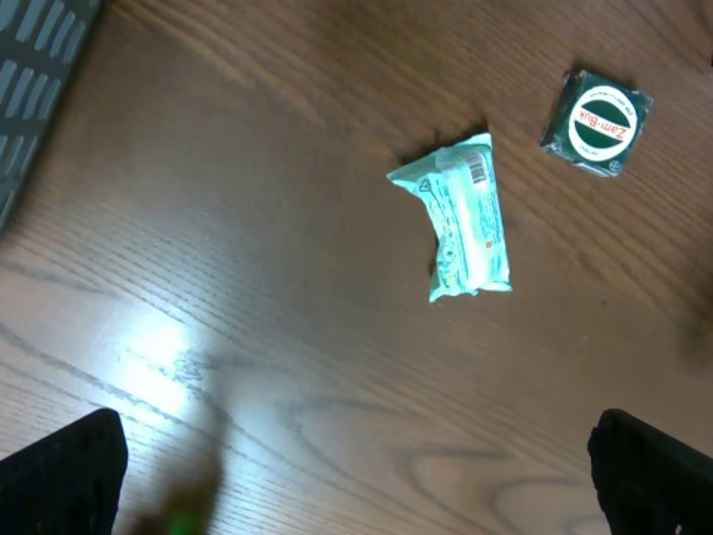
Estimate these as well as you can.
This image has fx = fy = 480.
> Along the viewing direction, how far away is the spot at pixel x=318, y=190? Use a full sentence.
Looking through the camera, the spot at pixel x=318, y=190 is about 364 mm away.
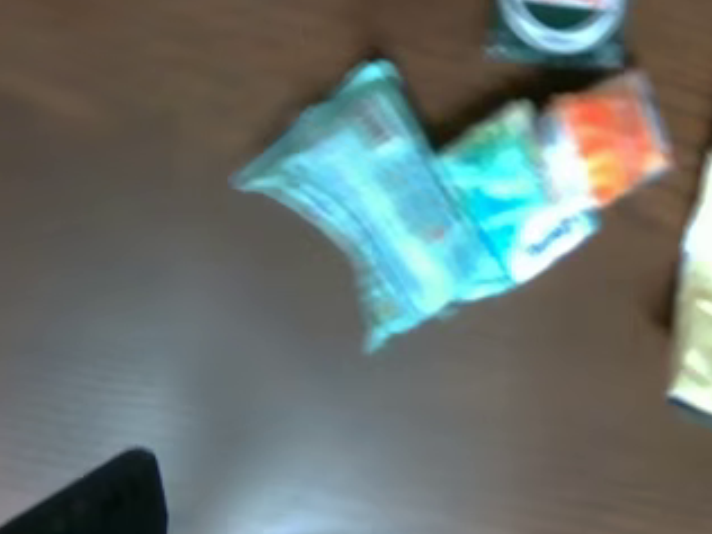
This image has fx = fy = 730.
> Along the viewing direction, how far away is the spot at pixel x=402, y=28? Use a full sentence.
Looking through the camera, the spot at pixel x=402, y=28 is about 348 mm away.
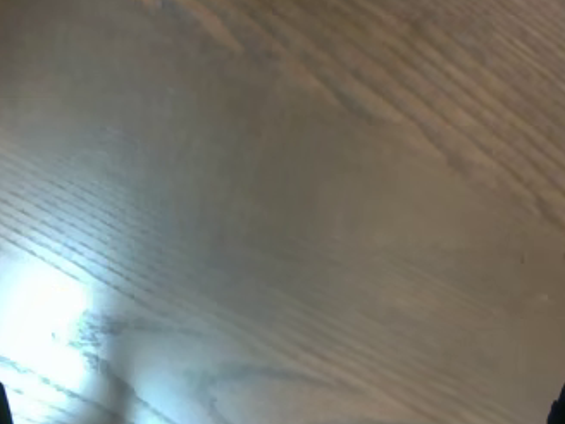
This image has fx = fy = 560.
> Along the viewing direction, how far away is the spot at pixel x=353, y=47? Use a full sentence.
Looking through the camera, the spot at pixel x=353, y=47 is about 374 mm away.
